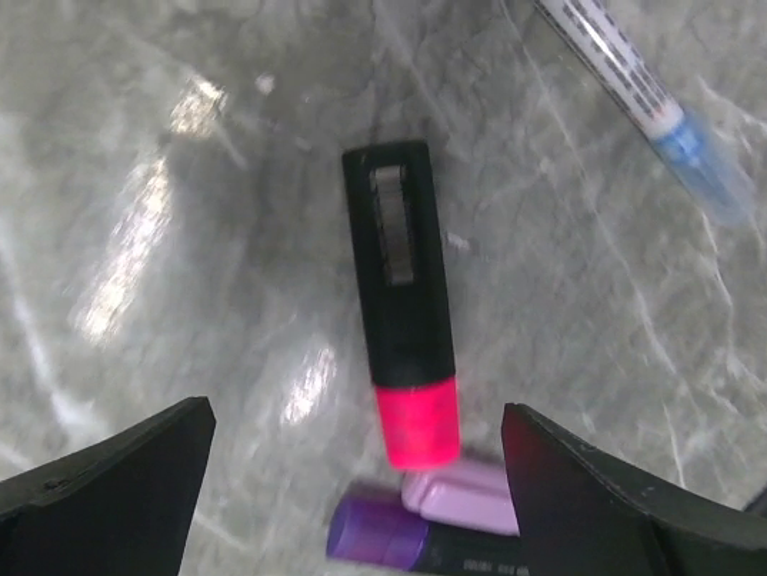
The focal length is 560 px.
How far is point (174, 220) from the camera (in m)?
0.162
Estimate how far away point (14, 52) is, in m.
0.139
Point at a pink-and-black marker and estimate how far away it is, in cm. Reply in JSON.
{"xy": [387, 177], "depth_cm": 15.2}
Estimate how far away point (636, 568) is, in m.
0.073
